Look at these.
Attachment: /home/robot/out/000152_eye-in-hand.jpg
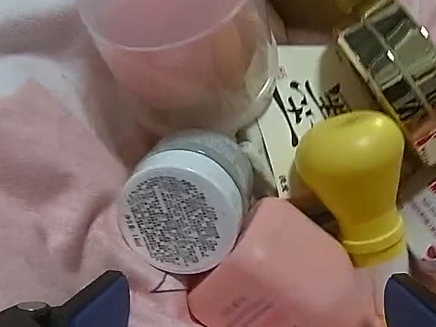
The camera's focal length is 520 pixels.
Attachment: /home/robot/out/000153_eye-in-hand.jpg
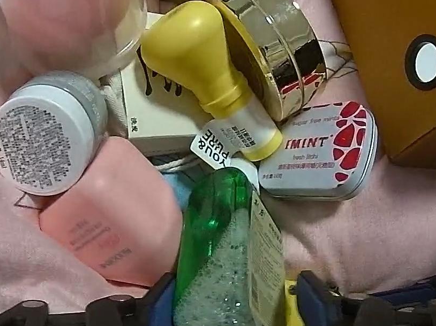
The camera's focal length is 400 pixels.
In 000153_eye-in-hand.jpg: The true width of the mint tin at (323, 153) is 0.056 m.
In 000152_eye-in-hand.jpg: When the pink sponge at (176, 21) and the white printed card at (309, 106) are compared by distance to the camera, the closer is the pink sponge.
